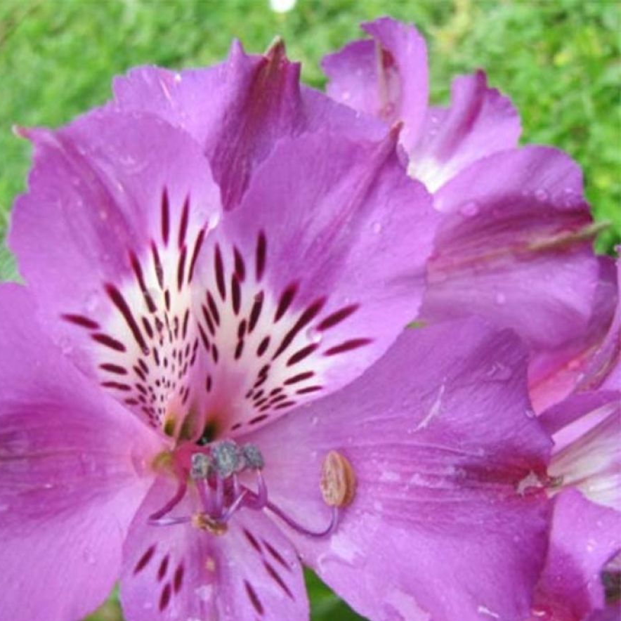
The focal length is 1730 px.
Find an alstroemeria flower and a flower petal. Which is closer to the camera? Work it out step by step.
Alstroemeria flower: pixel (487, 202), depth ≈ 18.5 cm
Flower petal: pixel (423, 484), depth ≈ 16.1 cm
Depths: 16.1 < 18.5
Closer to the camera: flower petal
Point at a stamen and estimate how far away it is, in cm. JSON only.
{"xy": [302, 528], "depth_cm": 16.6}
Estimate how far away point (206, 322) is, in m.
0.162
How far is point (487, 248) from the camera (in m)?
0.186
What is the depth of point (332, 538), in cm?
16.5
